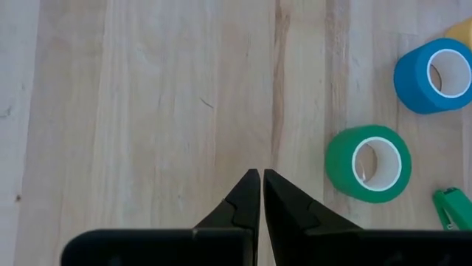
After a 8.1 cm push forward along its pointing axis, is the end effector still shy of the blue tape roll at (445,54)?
yes
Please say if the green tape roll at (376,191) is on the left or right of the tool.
Right, as far as I can tell.
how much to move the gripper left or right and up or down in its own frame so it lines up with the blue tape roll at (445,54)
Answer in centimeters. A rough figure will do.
In the tool frame, pointing the fingers straight at the blue tape roll at (445,54) calls for a shift of 17 cm right and 5 cm up.
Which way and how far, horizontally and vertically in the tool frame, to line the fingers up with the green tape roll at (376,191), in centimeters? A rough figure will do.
The gripper should go 10 cm right and 5 cm down.
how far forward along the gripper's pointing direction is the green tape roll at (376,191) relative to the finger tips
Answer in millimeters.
Looks like 62 mm.
